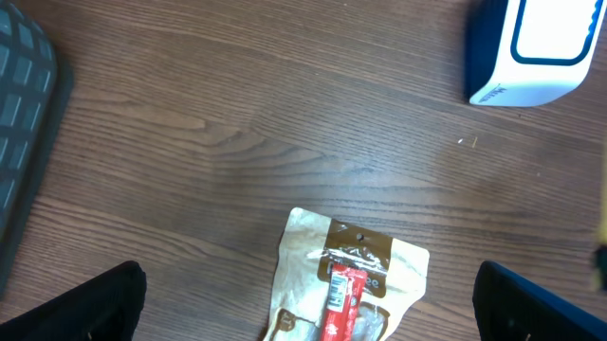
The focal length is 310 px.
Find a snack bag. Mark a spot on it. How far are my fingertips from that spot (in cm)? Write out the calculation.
Where the fingertips would meet: pixel (302, 280), depth ~ 9.5 cm
Snack bag: pixel (325, 242), depth ~ 31.7 cm
Forward = object depth - fingertip depth = 31.7 - 9.5 = 22.2 cm
Right of the fingertips ~ 2.2 cm
Down from the fingertips ~ 4.0 cm
Straight-line distance = sqrt(forward**2 + right**2 + down**2) = sqrt(22.2**2 + 2.2**2 + 4.0**2) = 22.7 cm
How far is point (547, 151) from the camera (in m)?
0.339
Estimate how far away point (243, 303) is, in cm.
32.5
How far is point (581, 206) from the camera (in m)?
0.338
